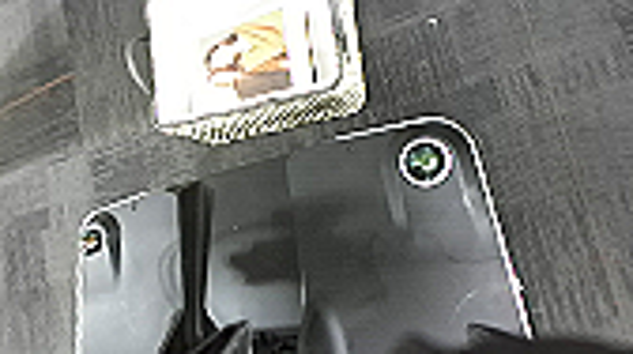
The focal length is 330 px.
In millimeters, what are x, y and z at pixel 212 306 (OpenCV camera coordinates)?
(-139, 187, 484)

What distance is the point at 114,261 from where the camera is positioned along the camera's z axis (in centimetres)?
53.1

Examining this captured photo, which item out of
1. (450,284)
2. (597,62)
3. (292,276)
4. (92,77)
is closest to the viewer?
(450,284)

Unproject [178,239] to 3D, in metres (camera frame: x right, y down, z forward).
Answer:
(-0.193, 0.089, 0.494)

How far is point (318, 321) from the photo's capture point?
1.278 feet

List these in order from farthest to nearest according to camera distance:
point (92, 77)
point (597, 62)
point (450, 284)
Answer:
point (92, 77) > point (597, 62) > point (450, 284)

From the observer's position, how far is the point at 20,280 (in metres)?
1.041

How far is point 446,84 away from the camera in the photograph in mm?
623

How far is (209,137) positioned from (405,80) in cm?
43.5

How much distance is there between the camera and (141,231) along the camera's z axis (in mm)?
525

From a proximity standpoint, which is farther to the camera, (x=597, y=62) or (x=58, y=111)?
(x=58, y=111)

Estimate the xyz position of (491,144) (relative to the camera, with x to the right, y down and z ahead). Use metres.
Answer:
(0.333, -0.063, 0.592)

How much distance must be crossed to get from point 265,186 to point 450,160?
263 millimetres

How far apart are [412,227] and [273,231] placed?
198mm

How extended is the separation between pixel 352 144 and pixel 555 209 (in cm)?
40.0

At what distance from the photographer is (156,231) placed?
1.683 feet

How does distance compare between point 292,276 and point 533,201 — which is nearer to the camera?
point 292,276

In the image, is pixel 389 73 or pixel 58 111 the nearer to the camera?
pixel 389 73

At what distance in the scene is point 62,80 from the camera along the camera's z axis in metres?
0.996

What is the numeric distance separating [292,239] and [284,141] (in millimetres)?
328

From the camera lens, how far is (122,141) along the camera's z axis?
905mm

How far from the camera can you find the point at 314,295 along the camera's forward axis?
398 mm

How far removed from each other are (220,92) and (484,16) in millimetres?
523
